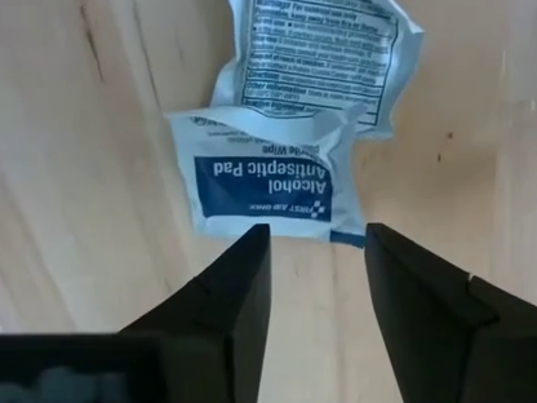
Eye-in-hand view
jaw tip to the crumpled white packet located at (316, 40) distance ... 51 mm.
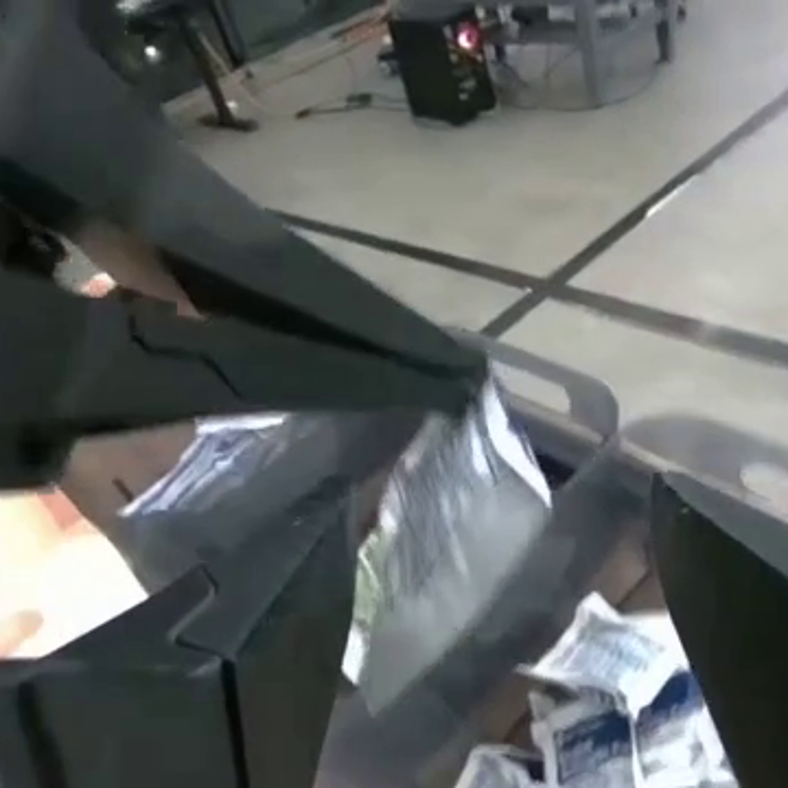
jaw tip to the hanging packet located at (441, 515) distance ... 13 mm.
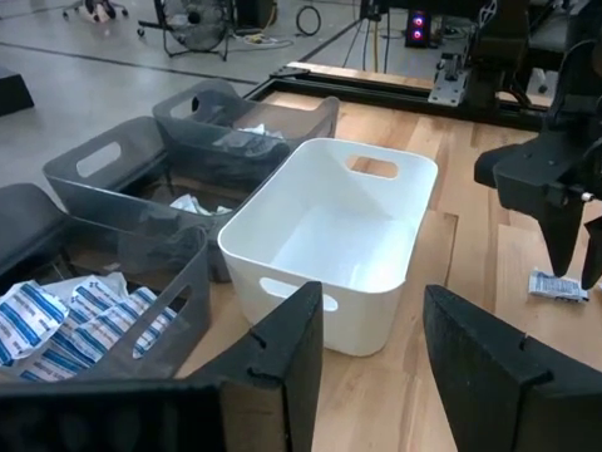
jaw tip to the tray located at (337, 245) distance ... 301 mm.
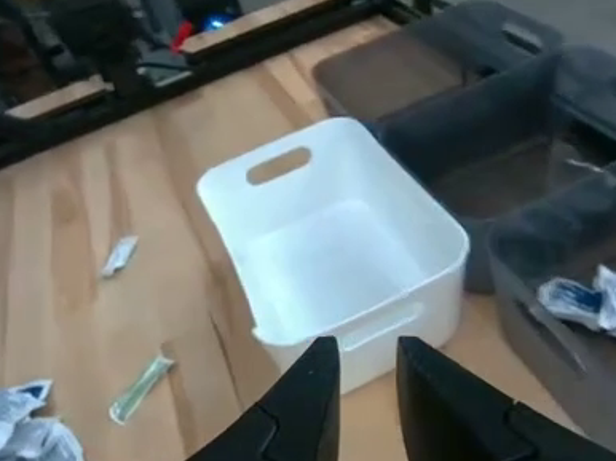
jaw tip to the stray packet distance ... 435 mm.
